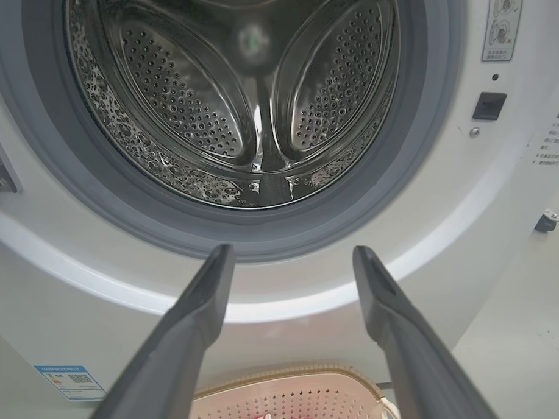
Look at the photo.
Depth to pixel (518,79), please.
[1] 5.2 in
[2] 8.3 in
[2] 8.3 in
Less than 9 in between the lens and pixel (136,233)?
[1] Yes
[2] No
[2] No
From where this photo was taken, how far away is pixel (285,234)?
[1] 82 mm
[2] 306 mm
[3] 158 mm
[2] 306 mm
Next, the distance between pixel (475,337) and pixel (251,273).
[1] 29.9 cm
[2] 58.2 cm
[2] 58.2 cm
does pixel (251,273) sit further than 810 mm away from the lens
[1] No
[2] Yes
[1] No
